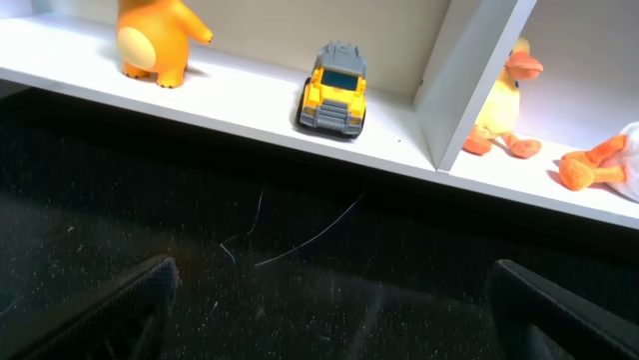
After rotating the image 180 degrees, does the yellow duck appear to the left of the yellow truck?
=> yes
To carry something from the yellow truck over to the yellow duck, which direction in the camera image does the arm travel, left or right?
=> right
